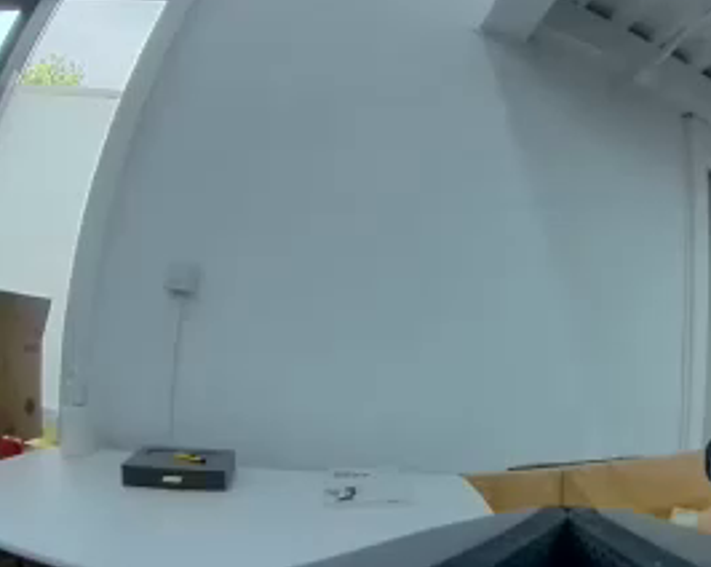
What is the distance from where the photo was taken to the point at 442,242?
134.8cm

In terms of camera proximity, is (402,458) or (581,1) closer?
(402,458)

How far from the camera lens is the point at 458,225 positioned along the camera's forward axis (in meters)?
1.355

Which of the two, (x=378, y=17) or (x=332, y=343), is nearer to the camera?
(x=332, y=343)

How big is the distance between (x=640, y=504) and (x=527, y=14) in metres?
2.003

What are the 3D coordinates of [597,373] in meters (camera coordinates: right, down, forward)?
(0.875, 0.341, 1.294)

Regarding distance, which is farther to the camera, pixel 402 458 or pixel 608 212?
pixel 608 212

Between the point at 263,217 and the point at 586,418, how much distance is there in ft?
4.308

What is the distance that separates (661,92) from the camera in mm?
1430

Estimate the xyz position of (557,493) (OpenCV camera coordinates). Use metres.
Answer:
(0.626, 0.731, 1.147)

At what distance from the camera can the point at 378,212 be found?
1354mm

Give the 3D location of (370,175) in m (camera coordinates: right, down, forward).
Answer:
(0.036, -0.353, 1.370)

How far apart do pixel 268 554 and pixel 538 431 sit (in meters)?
1.010

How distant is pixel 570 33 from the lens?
54.27 inches

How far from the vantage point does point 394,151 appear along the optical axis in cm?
138.3

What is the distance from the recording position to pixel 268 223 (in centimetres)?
134.2

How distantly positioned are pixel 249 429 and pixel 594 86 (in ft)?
6.085

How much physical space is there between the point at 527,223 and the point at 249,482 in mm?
1182

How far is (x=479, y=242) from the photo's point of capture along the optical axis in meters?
1.352

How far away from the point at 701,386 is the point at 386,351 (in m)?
1.387

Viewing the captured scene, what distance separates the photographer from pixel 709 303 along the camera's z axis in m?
1.541
